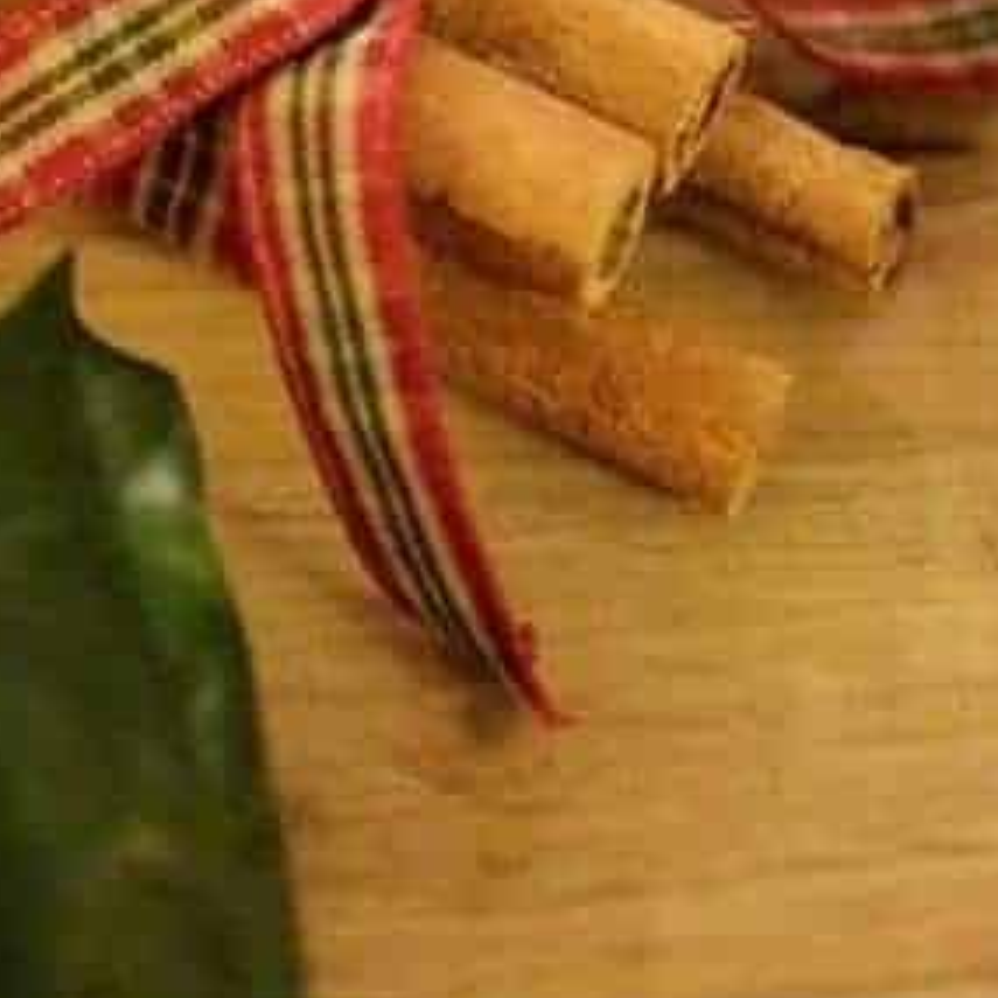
(1) the depth at the spot at pixel [775, 775]?
Solution: 30.0 cm.
(2) Along the viewing direction, how far away is the bundle of cinnamon sticks?
Solution: 30.7 cm.
(3) i need the depth for the ribbon tail at [365, 327]
Solution: 29.1 cm.
